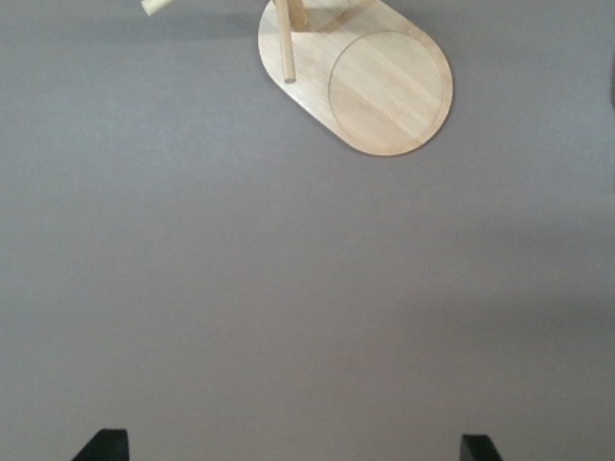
What's the depth to the surface at (343, 273), in m? Answer in a sentence.
From the lens, the surface at (343, 273) is about 0.622m away.
What depth would a depth sensor at the camera report for the surface at (453, 331), in m? Answer in a sentence.
The surface at (453, 331) has a depth from the camera of 0.617m.
How far is the surface at (508, 121) to the surface at (453, 331), in m? Answer in a sentence.
The estimated distance from the surface at (453, 331) to the surface at (508, 121) is 0.235m.
how far away is the surface at (166, 439) from the camera in this shot
Measure in m. Answer in a sentence.
The surface at (166, 439) lies at roughly 0.661m from the camera.
I'd like the distance from the camera to the surface at (337, 295). Measure in m. Answer in a sentence.
The distance between the lens and the surface at (337, 295) is 0.625m.
